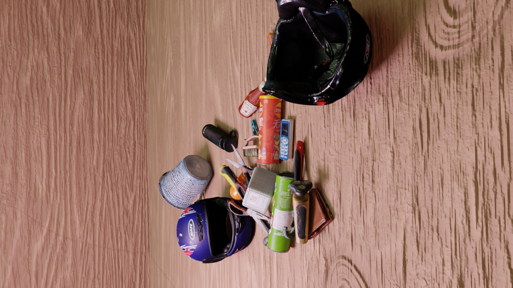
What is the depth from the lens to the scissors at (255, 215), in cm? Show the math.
Opposite edges: (234, 184), (265, 233)
True size across the view: about 19.4 cm
Size in pixels = sqrt((265 - 234)^2 + (233 - 184)^2) = 58 px
Focal length: about 370 px
Distance from the camera = focal length * true size / size in pixels = 370 * 19.4 / 58 = 123.8 cm
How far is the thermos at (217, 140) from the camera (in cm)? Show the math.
Opposite edges: (202, 134), (237, 142)
True size across the view: about 15.4 cm
Size in pixels = sqrt((237 - 202)^2 + (142 - 134)^2) = 36 px
Distance from the camera = focal length * true size / size in pixels = 370 * 15.4 / 36 = 158.3 cm
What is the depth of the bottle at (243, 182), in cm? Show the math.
Opposite edges: (250, 166), (237, 200)
True size across the view: about 13.5 cm
Size in pixels = sqrt((250 - 237)^2 + (200 - 166)^2) = 36 px
Distance from the camera = focal length * true size / size in pixels = 370 * 13.5 / 36 = 138.8 cm
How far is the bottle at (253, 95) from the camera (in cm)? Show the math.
Opposite edges: (266, 77), (239, 114)
True size across the view: about 15.2 cm
Size in pixels = sqrt((266 - 239)^2 + (114 - 77)^2) = 46 px
Distance from the camera = focal length * true size / size in pixels = 370 * 15.2 / 46 = 122.3 cm
